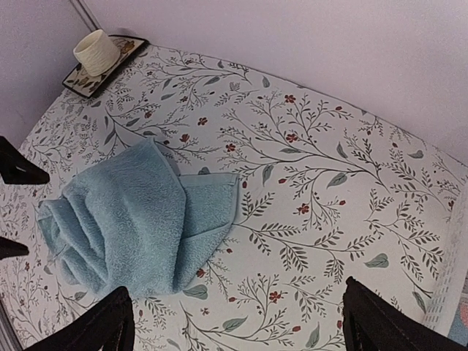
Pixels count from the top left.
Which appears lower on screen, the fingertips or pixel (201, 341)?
In the photo, pixel (201, 341) appears lower than the fingertips.
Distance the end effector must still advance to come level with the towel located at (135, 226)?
About 195 millimetres.
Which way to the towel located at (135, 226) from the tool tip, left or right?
For the towel located at (135, 226), it's left.
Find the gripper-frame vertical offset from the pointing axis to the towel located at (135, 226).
Move the gripper 113 millimetres down.
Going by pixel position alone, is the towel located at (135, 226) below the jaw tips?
No.
